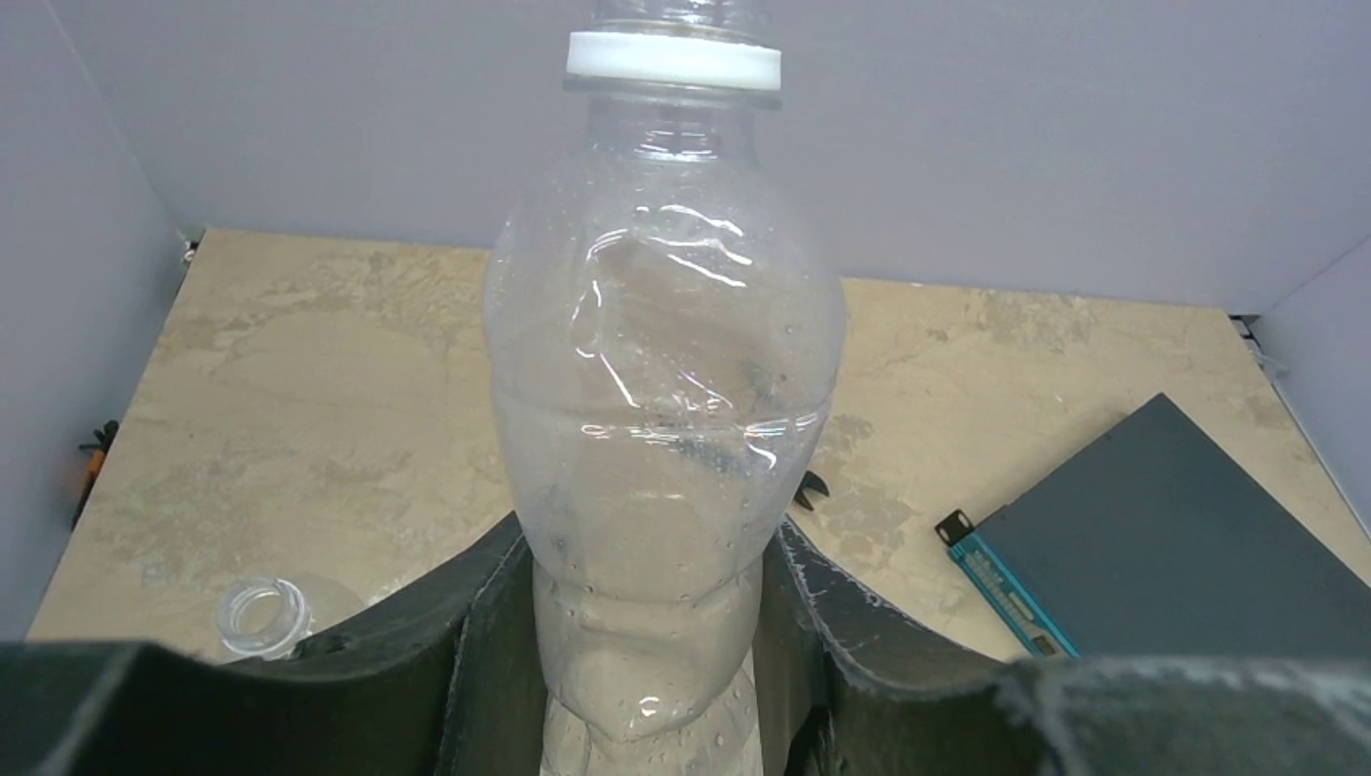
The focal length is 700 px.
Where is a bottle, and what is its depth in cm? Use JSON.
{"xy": [668, 314], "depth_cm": 9.2}
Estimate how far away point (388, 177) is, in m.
0.60
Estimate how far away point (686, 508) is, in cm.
9.6
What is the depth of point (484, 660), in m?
0.08
